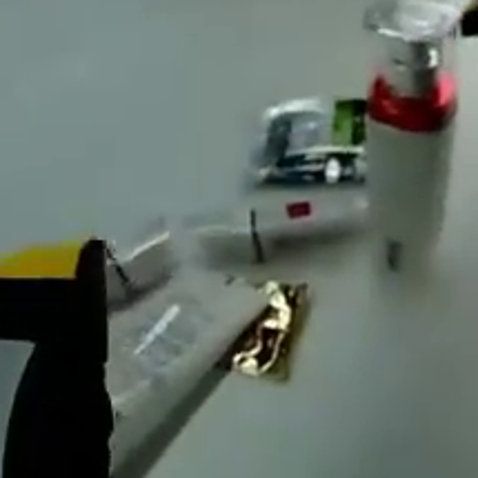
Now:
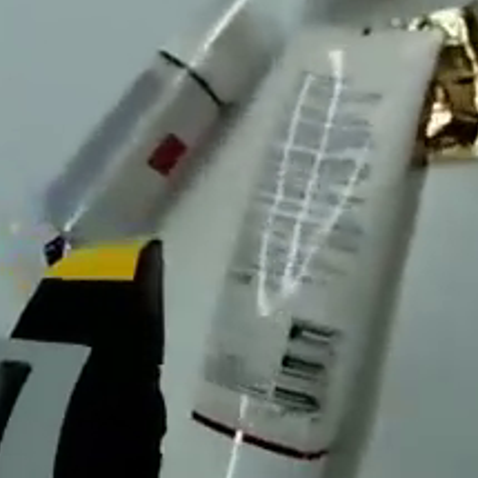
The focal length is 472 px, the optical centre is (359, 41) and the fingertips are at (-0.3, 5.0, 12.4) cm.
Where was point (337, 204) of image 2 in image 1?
[159, 365]
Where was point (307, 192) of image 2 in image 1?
[148, 352]
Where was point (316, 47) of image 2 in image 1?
[192, 280]
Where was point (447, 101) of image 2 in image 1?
[258, 339]
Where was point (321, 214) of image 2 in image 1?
[149, 367]
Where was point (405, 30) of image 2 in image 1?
[253, 287]
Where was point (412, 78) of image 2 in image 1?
[238, 316]
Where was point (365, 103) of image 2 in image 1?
[203, 320]
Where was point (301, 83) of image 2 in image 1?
[173, 295]
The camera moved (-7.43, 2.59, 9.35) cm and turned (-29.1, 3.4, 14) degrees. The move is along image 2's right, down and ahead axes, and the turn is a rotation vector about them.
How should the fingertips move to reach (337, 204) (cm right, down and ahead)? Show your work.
In image 1: (159, 365)
Lens distortion: too large to triangulate
Depth ≈ 13.6 cm
Right of the camera ≈ -0.7 cm
Down from the camera ≈ 4.9 cm
From the fingertips = (right, down, depth) − fingertips = (-0.7, 4.9, 13.6) − (-0.3, 5.0, 12.4) = (-0.4, -0.1, 1.2) cm
Would closing now pinch that exact spot? maybe
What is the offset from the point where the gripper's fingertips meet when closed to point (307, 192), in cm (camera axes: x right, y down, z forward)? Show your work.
In image 1: (148, 352)
Lens distortion: too large to triangulate
Depth ≈ 13.9 cm
Right of the camera ≈ -1.6 cm
Down from the camera ≈ 4.6 cm
From the fingertips = (right, down, depth) − fingertips = (-1.6, 4.6, 13.9) − (-0.3, 5.0, 12.4) = (-1.3, -0.4, 1.5) cm
Would closing now pinch that exact spot? maybe
